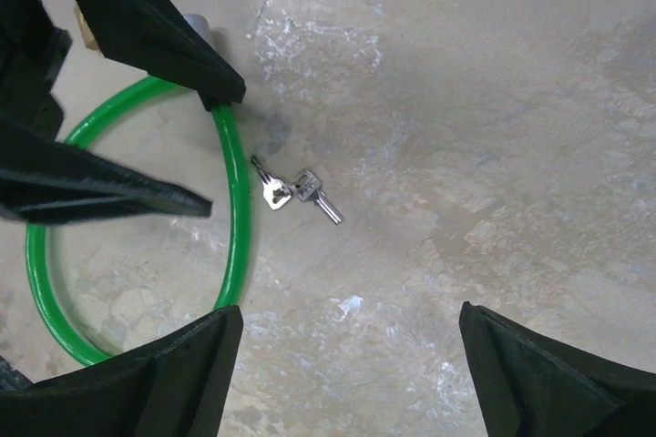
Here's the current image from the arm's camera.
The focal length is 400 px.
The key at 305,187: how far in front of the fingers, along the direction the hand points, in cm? About 11.8 cm.
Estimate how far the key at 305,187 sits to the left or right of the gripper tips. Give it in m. About 0.029 m to the left.
